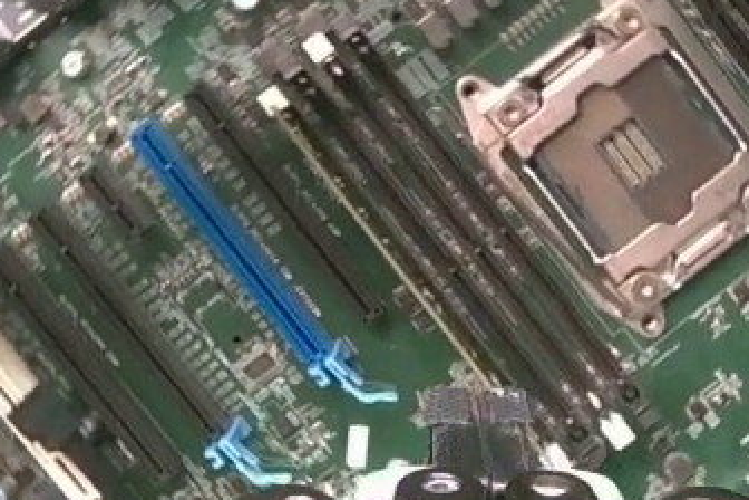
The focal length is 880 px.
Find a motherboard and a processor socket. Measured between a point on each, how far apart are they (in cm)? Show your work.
Motherboard: at (489, 85), depth ≈ 27.8 cm
Processor socket: at (623, 141), depth ≈ 28.0 cm
Difference in the image plane ≈ 4.6 cm
Depth difference = 28.0 - 27.8 = 0.2 cm
Straight-line distance = √(difference in the image plane² + depth difference²) = √(4.6² + 0.2²) = 4.6 cm
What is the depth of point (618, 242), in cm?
27.9
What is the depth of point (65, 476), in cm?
26.7
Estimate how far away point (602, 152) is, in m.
0.278
